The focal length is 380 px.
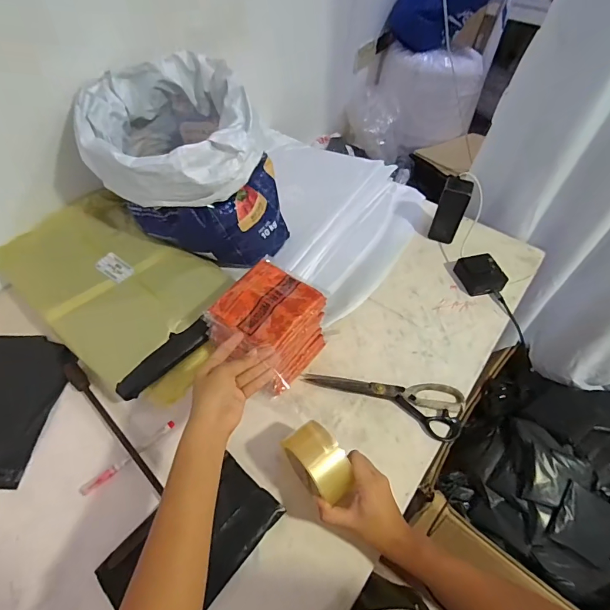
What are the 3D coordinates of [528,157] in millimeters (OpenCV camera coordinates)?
(455, -301, 778)

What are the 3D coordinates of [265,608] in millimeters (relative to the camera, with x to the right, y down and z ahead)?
(-46, 356, 447)

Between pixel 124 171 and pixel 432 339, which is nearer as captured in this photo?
pixel 124 171

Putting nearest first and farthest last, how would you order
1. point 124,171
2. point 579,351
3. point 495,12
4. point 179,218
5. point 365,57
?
1. point 124,171
2. point 179,218
3. point 579,351
4. point 365,57
5. point 495,12

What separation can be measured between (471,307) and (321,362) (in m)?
0.314

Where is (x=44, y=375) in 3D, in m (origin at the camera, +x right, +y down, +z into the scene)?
(-0.444, 0.121, 0.649)

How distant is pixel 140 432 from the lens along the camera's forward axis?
1.871 ft

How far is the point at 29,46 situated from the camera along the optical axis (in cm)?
59.2

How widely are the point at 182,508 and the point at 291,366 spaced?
0.286 m

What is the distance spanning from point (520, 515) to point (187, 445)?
2.720 feet

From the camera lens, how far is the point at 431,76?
4.339ft

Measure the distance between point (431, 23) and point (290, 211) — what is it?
0.979 metres

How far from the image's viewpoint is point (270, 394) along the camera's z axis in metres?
0.606

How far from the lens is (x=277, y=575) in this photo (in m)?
0.466

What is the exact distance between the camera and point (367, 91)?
54.74 inches

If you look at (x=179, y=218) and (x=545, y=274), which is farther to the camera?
(x=545, y=274)

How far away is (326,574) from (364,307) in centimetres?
42.2

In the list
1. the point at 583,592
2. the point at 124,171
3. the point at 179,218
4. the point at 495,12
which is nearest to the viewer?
the point at 124,171

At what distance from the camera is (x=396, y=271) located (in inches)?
30.82

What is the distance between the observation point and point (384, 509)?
44.8 cm

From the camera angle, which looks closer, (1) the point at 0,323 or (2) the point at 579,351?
(1) the point at 0,323

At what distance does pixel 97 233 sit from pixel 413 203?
0.695 meters

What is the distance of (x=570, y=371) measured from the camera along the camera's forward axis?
1000 mm
